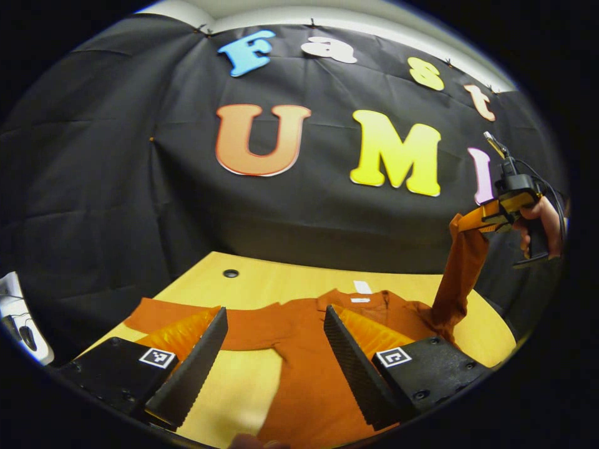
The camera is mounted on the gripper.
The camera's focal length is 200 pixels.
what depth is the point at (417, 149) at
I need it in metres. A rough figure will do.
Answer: Approximately 0.53 m
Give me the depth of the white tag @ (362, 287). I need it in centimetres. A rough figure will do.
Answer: Approximately 56 cm
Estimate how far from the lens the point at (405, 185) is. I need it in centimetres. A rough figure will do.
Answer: Approximately 57 cm
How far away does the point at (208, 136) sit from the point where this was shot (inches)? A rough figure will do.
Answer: Approximately 23 in
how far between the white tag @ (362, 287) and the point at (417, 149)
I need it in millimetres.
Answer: Approximately 530 mm
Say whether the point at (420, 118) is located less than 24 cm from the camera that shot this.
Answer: No
